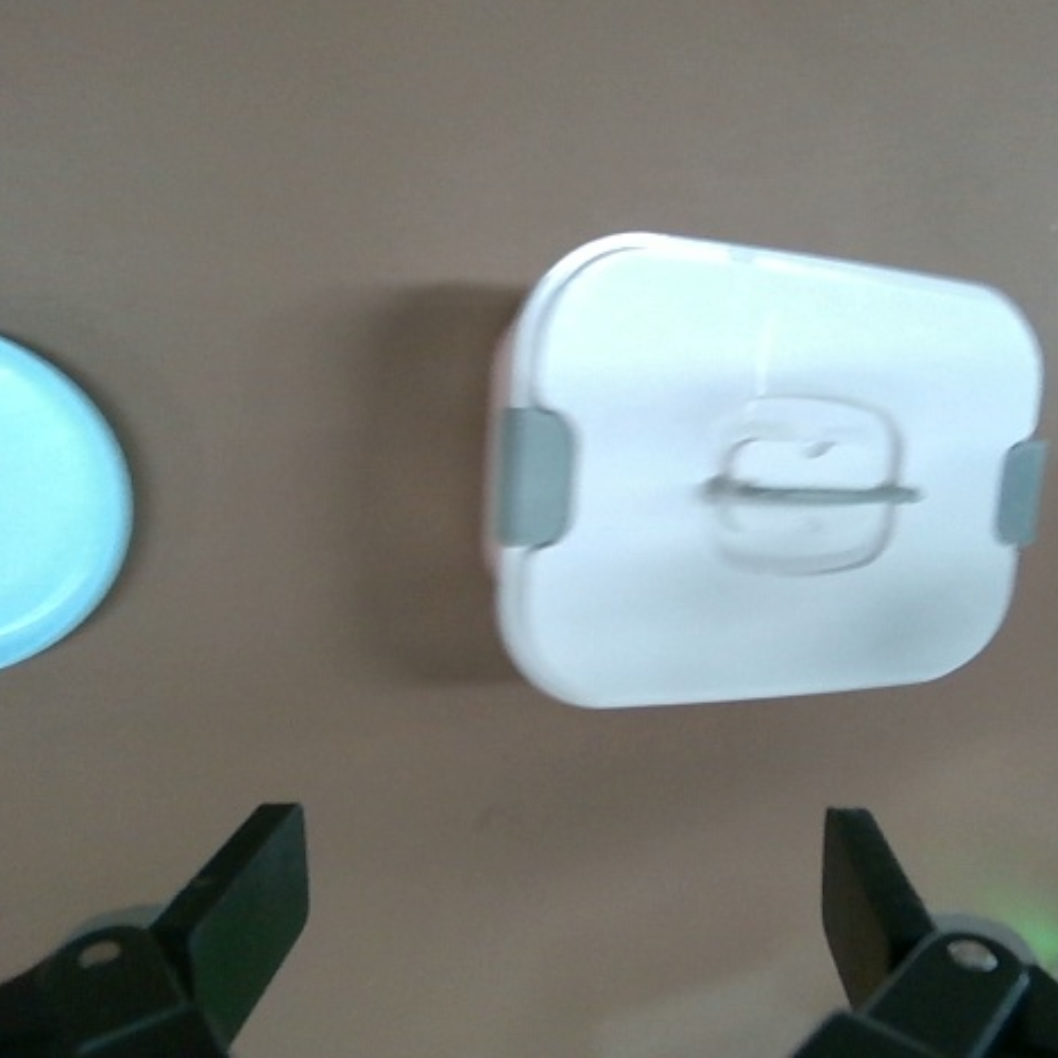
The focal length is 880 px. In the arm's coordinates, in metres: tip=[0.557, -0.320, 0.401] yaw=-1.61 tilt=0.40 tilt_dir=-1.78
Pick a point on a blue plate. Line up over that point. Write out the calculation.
Blue plate: pixel (10, 492)
Spot straight below the gripper: (344, 535)
Gap right in the image ≈ -0.169 m
Gap up in the image ≈ 0.038 m
Image right, in the arm's axes = (cos(yaw), sin(yaw)) = (cos(-1.61), sin(-1.61)) = (-0.039, -0.999)
Image up, in the arm's axes = (-sin(yaw), cos(yaw)) = (0.999, -0.039)
Move = gap right · image right + gap up · image up = -0.169 · (-0.039, -0.999) + 0.038 · (0.999, -0.039) = (0.045, 0.167) m
Target = tip + move = (0.557, -0.320) + (0.045, 0.167) = (0.602, -0.153) m
Length of the move = √(0.045² + 0.167²) = 0.173 m
Lined up to begin with (within 0.02 m)? 0.173 ≥ 0.02, so no
